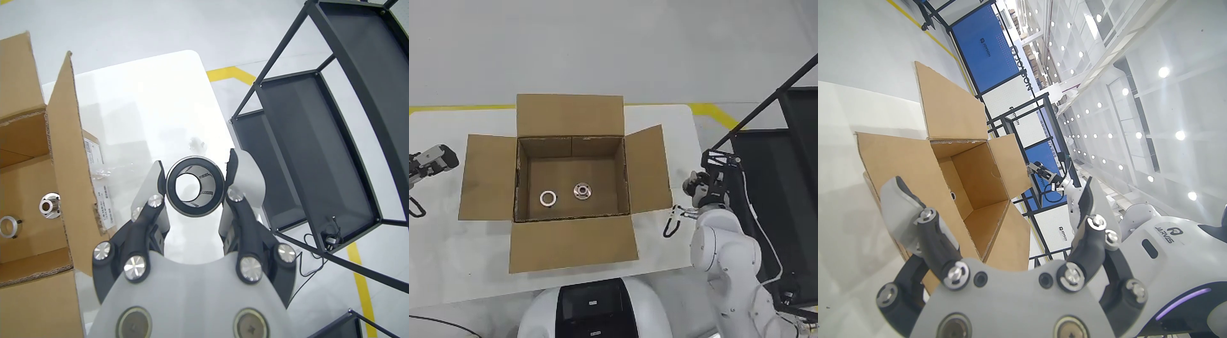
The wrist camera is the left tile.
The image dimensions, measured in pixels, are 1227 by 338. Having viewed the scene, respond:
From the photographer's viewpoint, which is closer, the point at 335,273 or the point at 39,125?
the point at 39,125

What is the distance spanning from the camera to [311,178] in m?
0.65

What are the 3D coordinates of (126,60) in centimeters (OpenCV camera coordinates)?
(-55.1, -77.7, 110.8)

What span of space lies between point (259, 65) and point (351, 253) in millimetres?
1654

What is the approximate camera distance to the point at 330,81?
1.28 meters

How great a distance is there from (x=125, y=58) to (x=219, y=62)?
72.4 cm

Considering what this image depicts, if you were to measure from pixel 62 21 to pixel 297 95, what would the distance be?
6.232 feet

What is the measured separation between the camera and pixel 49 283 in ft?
0.57

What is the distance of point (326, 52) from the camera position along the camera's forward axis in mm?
1345

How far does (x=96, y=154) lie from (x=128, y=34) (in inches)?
53.15

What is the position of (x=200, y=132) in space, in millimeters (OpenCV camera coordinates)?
(3, -83, 408)

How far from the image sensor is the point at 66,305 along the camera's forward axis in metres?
0.17

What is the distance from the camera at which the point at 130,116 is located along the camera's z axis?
1.279 ft

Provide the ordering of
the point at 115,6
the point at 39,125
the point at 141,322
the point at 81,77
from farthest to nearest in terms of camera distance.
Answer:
the point at 115,6, the point at 81,77, the point at 39,125, the point at 141,322

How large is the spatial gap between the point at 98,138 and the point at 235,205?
0.40 metres

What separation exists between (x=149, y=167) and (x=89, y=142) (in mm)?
138

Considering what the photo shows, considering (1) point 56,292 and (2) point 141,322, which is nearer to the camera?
(2) point 141,322

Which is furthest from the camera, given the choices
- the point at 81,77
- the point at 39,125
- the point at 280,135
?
the point at 280,135

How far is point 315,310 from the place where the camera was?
0.90 m

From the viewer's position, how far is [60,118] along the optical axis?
17.2cm

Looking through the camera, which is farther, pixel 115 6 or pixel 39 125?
pixel 115 6

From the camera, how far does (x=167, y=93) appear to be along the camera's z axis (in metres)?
0.41

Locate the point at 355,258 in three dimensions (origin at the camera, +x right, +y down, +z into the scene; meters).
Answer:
(1.205, 0.726, 1.029)
